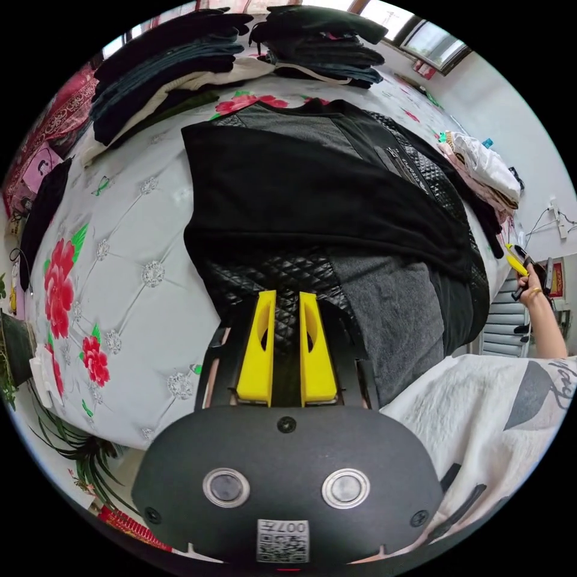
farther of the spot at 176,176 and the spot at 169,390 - The spot at 176,176.
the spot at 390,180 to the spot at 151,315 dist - 0.501 m.
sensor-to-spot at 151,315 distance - 0.219 m.
